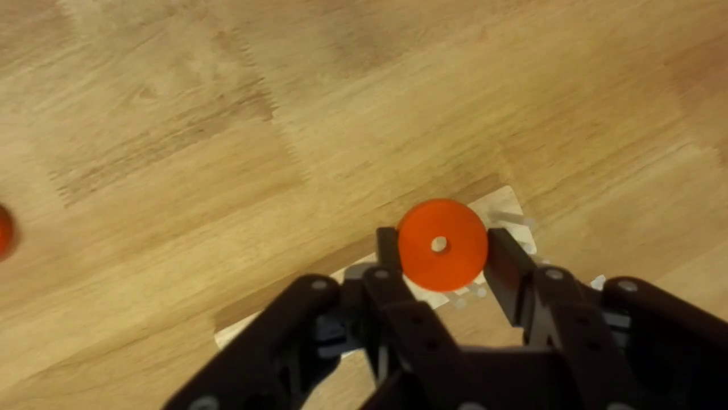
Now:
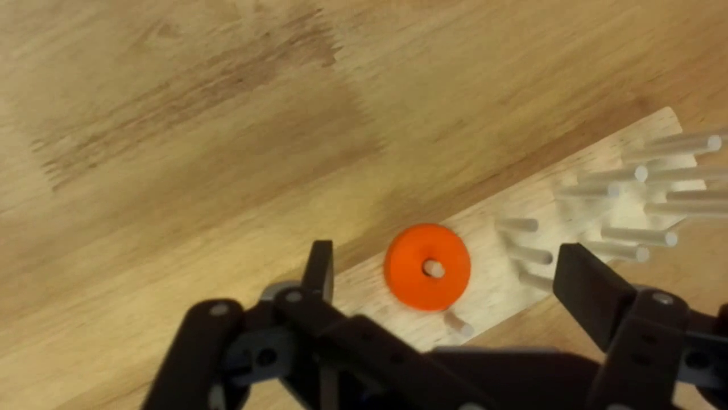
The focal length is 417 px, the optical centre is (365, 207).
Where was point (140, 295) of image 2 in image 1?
[128, 281]
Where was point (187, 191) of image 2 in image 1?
[161, 210]
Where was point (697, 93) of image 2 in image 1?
[549, 144]
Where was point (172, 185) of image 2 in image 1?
[151, 205]
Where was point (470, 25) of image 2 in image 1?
[377, 91]
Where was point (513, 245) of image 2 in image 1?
hidden
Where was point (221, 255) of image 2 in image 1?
[186, 255]
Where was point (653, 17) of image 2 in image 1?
[520, 86]
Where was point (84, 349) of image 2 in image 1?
[89, 317]
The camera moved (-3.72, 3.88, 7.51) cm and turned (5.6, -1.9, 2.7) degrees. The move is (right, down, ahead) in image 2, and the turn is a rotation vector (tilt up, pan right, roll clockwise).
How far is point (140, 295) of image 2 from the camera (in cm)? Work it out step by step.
In image 1: (128, 281)
Lens distortion: small
Without the rotation = (128, 281) rotated by (-5.6, 1.9, -2.7) degrees = (145, 333)
Disparity in y = 333 - 295 = 38 px
Pixels from centre = 333 - 207 = 126 px
Depth = (focal length * move down - pixels from centre * move ahead) / disparity = (417 * 3.88 - 126 * 7.51) / 38 = (1617.96 - 946.26) / 38 = 671.7 / 38 = 17.7 cm
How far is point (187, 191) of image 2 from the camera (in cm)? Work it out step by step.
In image 1: (161, 210)
Lens distortion: small
Without the rotation = (161, 210) rotated by (-5.6, 1.9, -2.7) degrees = (178, 260)
Disparity in y = 260 - 191 = 69 px
Pixels from centre = 260 - 207 = 53 px
Depth = (focal length * move down - pixels from centre * move ahead) / disparity = (417 * 3.88 - 53 * 7.51) / 69 = (1617.96 - 398.03) / 69 = 1219.93 / 69 = 17.7 cm
